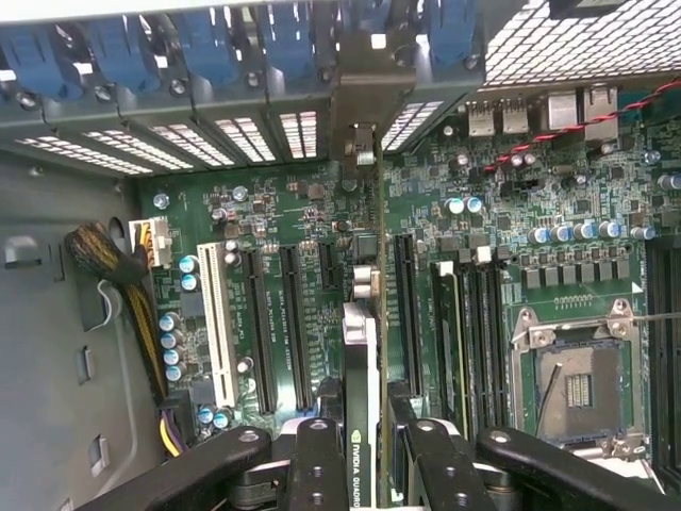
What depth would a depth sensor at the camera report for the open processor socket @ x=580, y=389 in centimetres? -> 24.1 cm
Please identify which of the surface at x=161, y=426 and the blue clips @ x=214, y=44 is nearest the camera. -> the blue clips @ x=214, y=44
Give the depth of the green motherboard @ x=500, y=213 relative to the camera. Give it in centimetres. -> 23.2 cm
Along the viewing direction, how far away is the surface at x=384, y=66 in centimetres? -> 11.3 cm
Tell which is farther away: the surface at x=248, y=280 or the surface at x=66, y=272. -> the surface at x=248, y=280
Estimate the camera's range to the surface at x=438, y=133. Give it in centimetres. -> 22.3 cm
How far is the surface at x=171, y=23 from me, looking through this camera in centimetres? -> 10.6 cm
